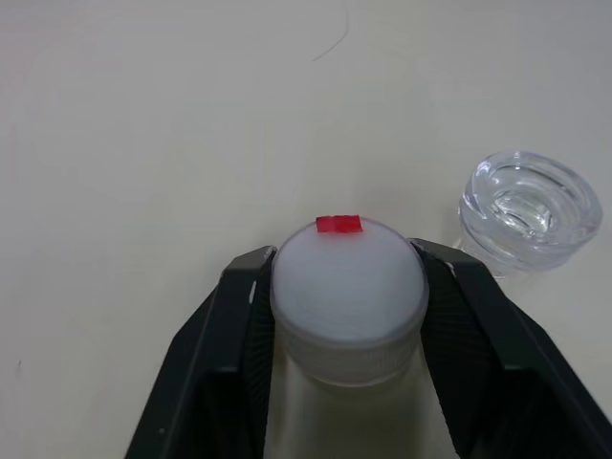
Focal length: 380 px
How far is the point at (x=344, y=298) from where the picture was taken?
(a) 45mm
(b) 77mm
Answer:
b
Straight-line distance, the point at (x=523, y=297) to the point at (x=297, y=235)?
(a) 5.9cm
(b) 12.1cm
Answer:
a
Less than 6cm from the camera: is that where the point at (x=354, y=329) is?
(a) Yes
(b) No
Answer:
b
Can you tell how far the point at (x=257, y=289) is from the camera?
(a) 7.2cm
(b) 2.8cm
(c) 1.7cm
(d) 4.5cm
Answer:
a
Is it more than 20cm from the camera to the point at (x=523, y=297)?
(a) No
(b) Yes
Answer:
a
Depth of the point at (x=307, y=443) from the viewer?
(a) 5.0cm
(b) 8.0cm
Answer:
b
